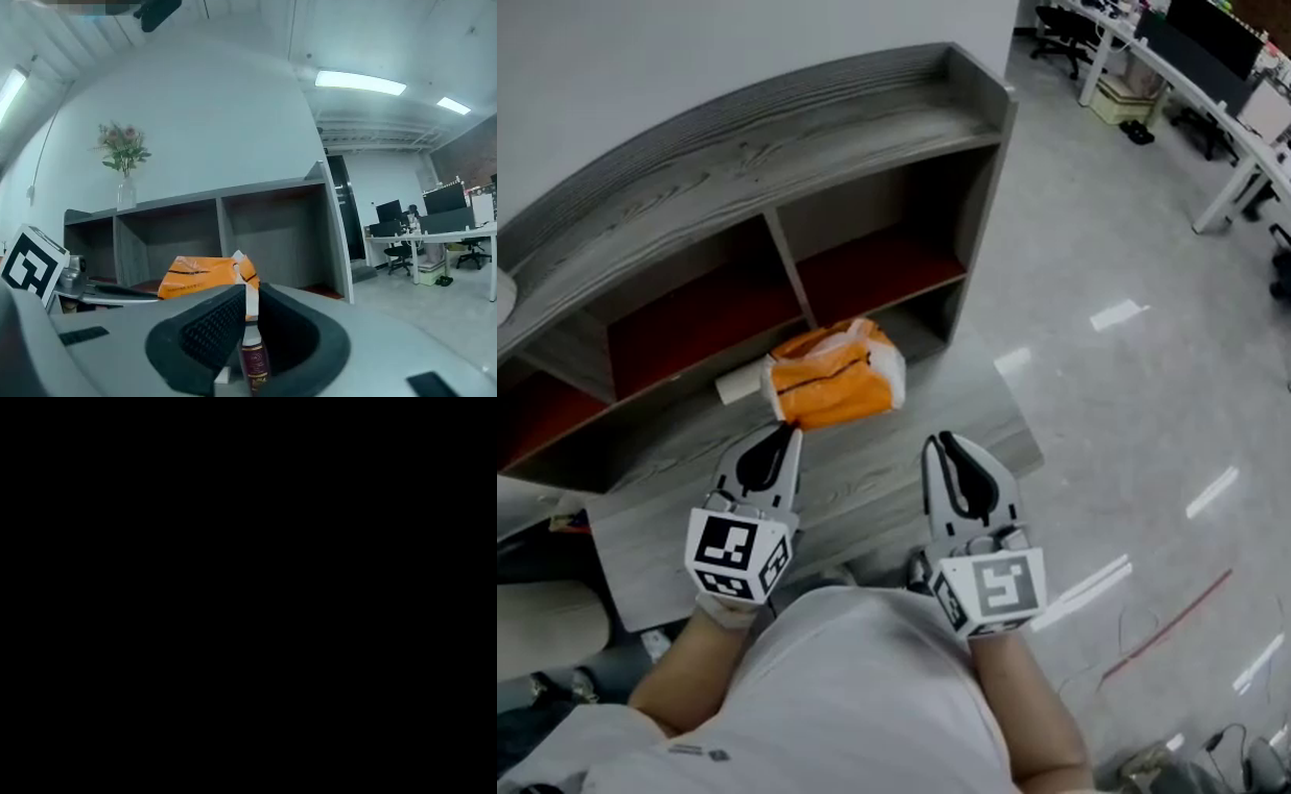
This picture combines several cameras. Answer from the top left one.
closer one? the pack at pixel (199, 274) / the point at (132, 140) pack at pixel (199, 274)
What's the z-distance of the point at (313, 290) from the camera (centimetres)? 36.6
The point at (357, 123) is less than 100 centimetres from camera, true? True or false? false
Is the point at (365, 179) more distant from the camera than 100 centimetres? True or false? true
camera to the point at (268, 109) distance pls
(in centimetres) 56.6
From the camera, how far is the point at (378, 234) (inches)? 99.3
